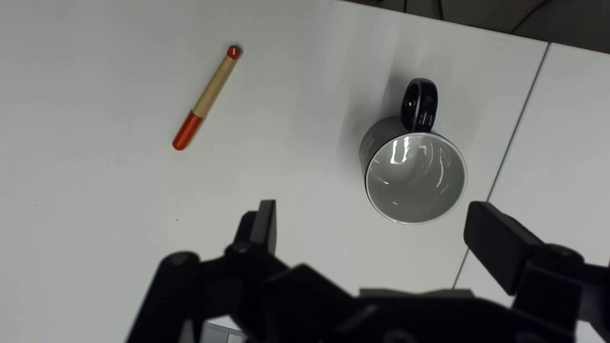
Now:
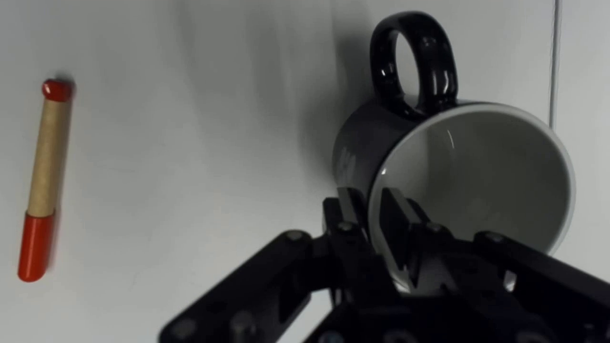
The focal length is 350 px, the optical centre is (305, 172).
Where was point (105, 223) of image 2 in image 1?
[227, 132]
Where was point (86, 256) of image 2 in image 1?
[209, 146]
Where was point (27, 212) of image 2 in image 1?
[192, 111]
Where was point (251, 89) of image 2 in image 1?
[333, 87]
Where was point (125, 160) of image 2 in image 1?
[251, 101]
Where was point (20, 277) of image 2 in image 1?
[173, 145]
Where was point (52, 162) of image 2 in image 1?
[215, 89]
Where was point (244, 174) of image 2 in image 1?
[312, 132]
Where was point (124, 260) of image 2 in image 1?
[228, 156]
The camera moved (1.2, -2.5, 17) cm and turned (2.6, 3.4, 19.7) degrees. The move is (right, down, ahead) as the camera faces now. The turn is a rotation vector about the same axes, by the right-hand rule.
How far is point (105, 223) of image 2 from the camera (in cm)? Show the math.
In image 1: (227, 132)
Lens distortion: small
With the camera's turn undone = (227, 132) rotated by (-2.6, -3.4, -19.7) degrees = (199, 180)
Disparity in x = 199 - 105 = 94 px
Pixels from centre = 199 - 305 = -106 px
Depth = (focal length · move right - pixels from centre · move ahead) / disparity = (350 · 1.2 - (-106) · 17) / 94 = (420 - (-1802)) / 94 = 2222 / 94 = 23.6 cm
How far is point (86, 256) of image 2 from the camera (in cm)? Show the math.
In image 1: (209, 146)
Lens distortion: small
With the camera's turn undone = (209, 146) rotated by (-2.6, -3.4, -19.7) degrees = (186, 199)
Disparity in x = 186 - 86 = 100 px
Pixels from centre = 186 - 305 = -119 px
Depth = (focal length · move right - pixels from centre · move ahead) / disparity = (350 · 1.2 - (-119) · 17) / 100 = (420 - (-2023)) / 100 = 2443 / 100 = 24.4 cm
